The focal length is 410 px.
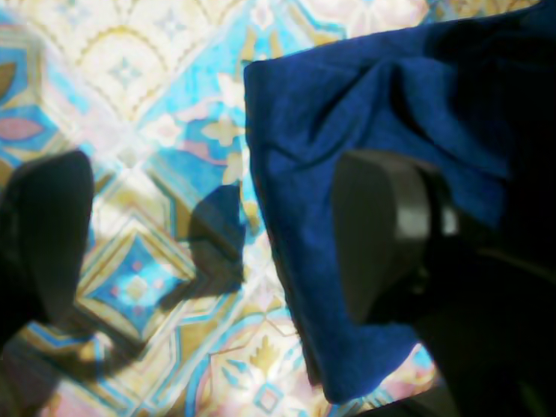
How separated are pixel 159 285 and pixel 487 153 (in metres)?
0.194

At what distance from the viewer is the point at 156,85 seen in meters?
0.162

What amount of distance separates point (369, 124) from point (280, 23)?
0.062m

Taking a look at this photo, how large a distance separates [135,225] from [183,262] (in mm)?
27

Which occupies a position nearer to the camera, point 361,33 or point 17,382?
point 17,382

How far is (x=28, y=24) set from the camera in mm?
136

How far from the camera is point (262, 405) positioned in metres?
0.199

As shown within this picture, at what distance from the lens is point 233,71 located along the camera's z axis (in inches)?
7.04

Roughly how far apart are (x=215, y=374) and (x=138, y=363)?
37 millimetres

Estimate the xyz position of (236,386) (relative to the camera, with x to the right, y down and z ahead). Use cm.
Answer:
(-2.0, 8.4, 19.2)

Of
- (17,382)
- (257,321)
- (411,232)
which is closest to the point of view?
(411,232)

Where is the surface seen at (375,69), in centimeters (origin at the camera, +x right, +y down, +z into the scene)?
(4.4, -6.4, 19.3)

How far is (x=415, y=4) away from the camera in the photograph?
9.00 inches

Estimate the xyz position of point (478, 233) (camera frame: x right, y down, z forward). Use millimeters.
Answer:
(35, 4, 77)

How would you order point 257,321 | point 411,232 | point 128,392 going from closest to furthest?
point 411,232, point 128,392, point 257,321

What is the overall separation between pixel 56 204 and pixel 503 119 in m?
0.249

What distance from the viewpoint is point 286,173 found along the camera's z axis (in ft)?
0.588

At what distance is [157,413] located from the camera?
173 millimetres

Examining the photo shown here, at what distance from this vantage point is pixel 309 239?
0.191 meters

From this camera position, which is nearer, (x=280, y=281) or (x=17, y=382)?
(x=17, y=382)

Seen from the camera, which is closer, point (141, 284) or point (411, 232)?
point (411, 232)

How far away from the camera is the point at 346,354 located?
20.7 cm

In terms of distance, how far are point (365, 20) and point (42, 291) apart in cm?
19.8
